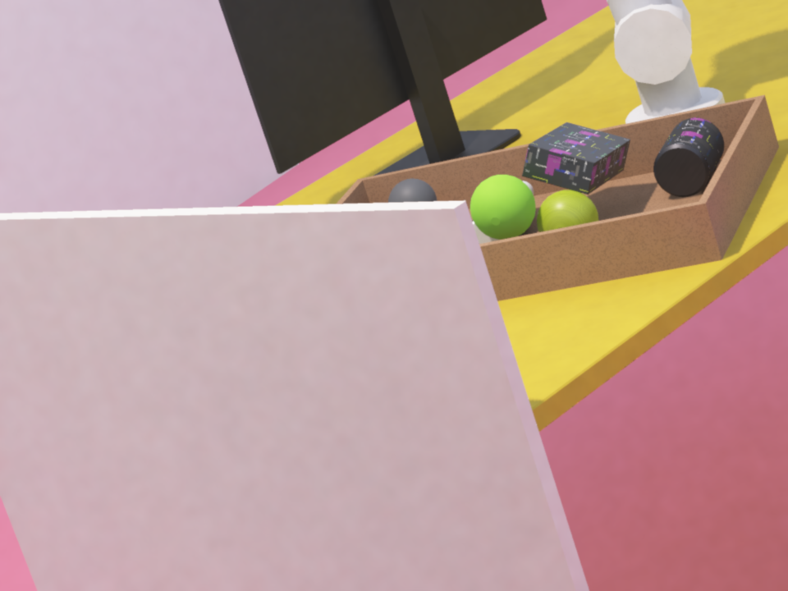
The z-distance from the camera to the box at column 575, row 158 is 11.0 ft.
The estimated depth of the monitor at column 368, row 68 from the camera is 12.7 ft.
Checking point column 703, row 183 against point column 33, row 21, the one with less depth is point column 703, row 183.
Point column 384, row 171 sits 13.1 ft from the camera.
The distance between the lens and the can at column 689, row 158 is 11.2 ft.
